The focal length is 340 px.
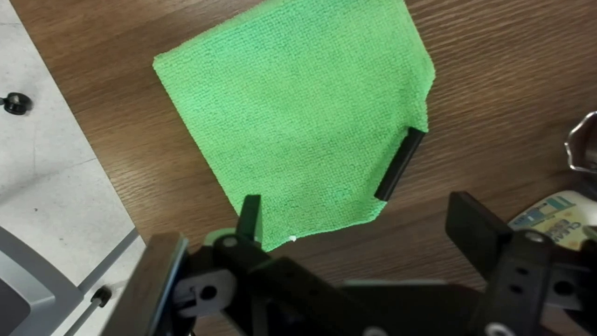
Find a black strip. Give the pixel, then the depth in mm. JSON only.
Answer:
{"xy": [399, 163], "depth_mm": 230}

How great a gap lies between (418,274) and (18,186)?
1.232 meters

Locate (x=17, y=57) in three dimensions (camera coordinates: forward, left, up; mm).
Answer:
(948, 773, 307)

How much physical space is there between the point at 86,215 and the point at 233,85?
3.502ft

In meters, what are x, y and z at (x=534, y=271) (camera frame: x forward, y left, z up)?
(0.090, -0.063, -0.027)

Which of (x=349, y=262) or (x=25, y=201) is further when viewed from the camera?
(x=25, y=201)

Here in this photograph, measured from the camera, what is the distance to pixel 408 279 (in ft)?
0.897

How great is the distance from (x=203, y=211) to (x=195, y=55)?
114mm

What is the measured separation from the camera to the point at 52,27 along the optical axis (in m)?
0.227

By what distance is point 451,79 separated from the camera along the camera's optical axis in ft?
0.724

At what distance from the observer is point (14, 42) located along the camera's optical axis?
93.5 cm

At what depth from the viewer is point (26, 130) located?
3.316 ft

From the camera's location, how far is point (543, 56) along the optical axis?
21.4 cm

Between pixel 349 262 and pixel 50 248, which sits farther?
pixel 50 248

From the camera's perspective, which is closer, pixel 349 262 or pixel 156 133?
pixel 156 133

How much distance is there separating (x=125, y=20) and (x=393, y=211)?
8.91 inches

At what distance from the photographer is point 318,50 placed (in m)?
0.217

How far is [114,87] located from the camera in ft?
0.777
